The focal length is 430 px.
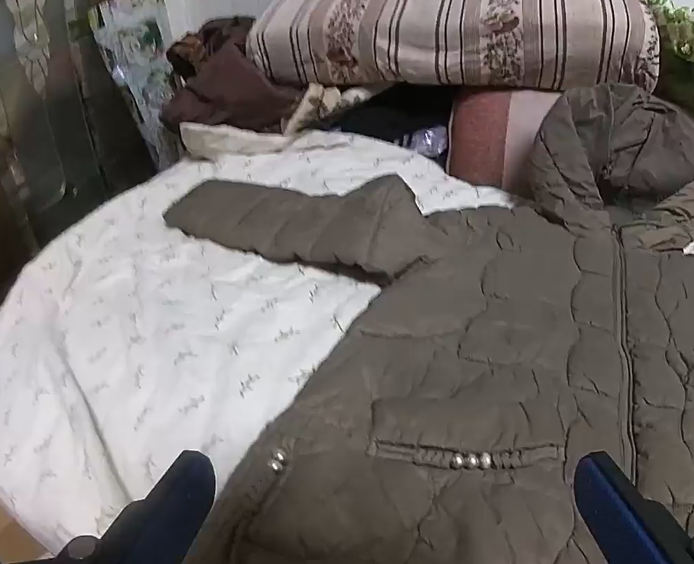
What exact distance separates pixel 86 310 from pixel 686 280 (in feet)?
2.469

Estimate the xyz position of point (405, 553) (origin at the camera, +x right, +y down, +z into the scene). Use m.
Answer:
(0.030, 0.153, 0.207)

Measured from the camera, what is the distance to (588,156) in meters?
0.529

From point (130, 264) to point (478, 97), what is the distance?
0.623 meters

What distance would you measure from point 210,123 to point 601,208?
2.334 ft

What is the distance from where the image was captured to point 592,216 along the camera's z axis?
1.640 feet

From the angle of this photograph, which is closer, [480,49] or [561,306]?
[561,306]

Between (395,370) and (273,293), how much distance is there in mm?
188

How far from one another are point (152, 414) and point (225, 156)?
553 millimetres

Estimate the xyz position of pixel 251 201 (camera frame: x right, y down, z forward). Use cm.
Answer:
(-14.1, -11.9, 61.6)

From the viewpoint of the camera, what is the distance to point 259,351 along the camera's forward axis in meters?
0.392

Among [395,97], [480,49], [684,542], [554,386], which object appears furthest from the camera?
[395,97]

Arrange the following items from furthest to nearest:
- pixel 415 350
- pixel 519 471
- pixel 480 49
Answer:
1. pixel 480 49
2. pixel 415 350
3. pixel 519 471

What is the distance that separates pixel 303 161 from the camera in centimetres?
74.2

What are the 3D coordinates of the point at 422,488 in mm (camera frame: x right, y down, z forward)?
(46, 129, 244)

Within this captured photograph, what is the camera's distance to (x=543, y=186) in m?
0.537

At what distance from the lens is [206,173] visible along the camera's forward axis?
2.434ft

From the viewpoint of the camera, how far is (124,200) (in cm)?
66.7

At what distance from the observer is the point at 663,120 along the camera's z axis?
46.9 centimetres

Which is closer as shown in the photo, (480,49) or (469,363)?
(469,363)

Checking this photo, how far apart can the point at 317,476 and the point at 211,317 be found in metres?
0.238

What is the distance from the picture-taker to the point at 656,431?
25.5cm

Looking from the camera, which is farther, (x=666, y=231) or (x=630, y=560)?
(x=666, y=231)
